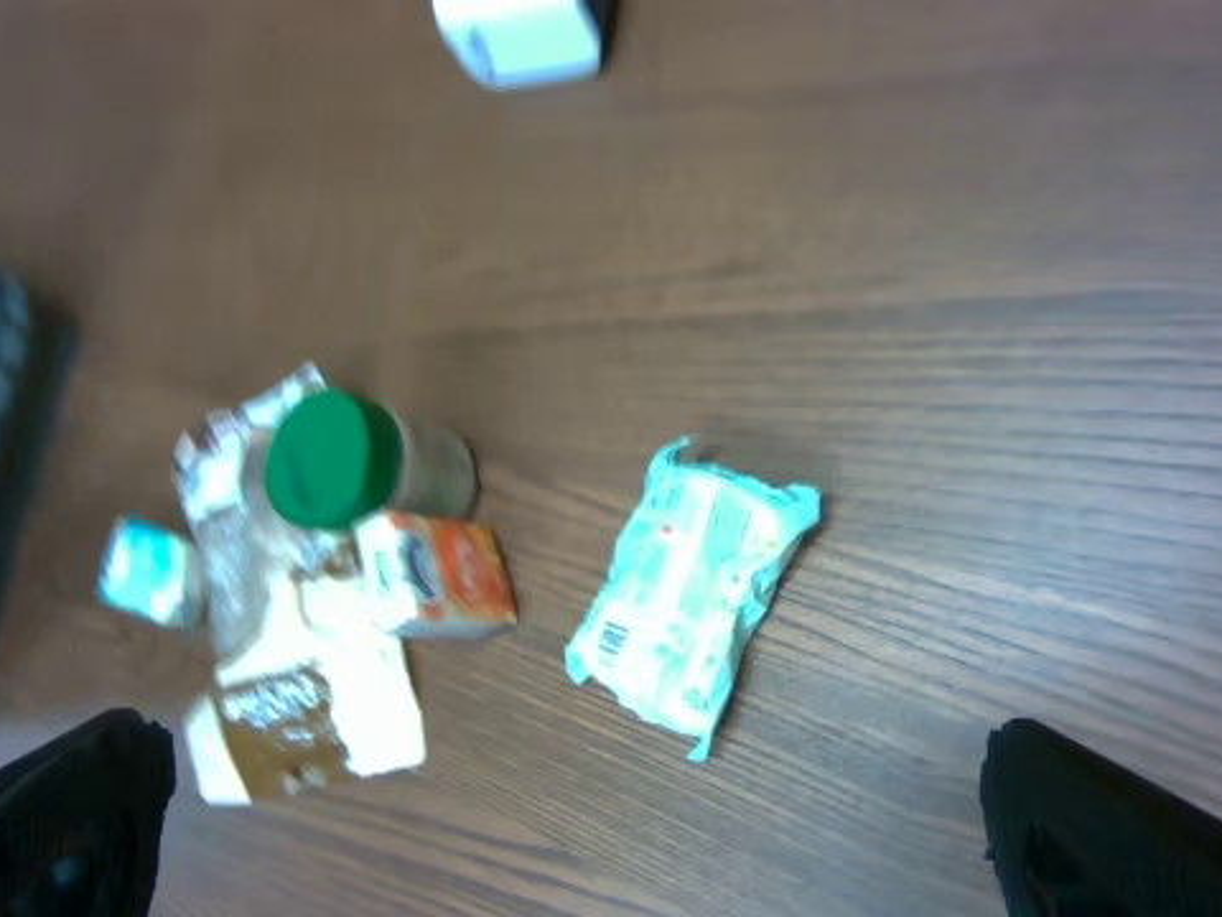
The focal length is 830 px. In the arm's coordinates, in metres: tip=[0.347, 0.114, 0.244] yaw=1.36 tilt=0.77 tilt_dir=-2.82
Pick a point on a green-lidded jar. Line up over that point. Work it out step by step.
Green-lidded jar: at (357, 459)
Spot straight below the gripper: (892, 674)
Gap right in the image ≈ -0.207 m
Gap up in the image ≈ 0.090 m
Image right, in the arm's axes = (cos(yaw), sin(yaw)) = (cos(1.36), sin(1.36)) = (0.209, 0.978)
Image up, in the arm's axes = (-sin(yaw), cos(yaw)) = (-0.978, 0.209)
Move = gap right · image right + gap up · image up = -0.207 · (0.209, 0.978) + 0.090 · (-0.978, 0.209) = (-0.131, -0.184) m
Target = tip + move = (0.347, 0.114) + (-0.131, -0.184) = (0.216, -0.070) m
Length of the move = √((-0.131)² + (-0.184)²) = 0.226 m
Lined up already (within 0.02 m)? 0.226 ≥ 0.02, so no
